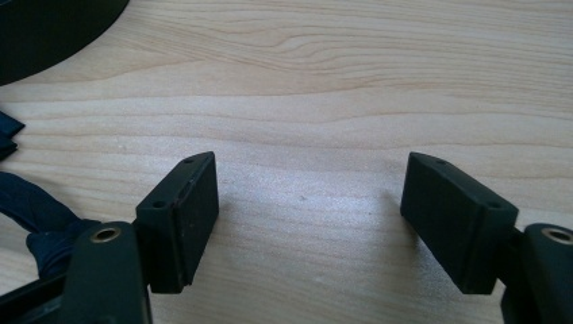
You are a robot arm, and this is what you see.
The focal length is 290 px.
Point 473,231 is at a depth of 0.064 m.
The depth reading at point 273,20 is 0.156 m.
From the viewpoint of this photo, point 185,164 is 0.083 m away.
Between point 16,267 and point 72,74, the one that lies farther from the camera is point 72,74.
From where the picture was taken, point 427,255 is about 0.099 m away.
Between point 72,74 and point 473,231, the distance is 0.169 m.
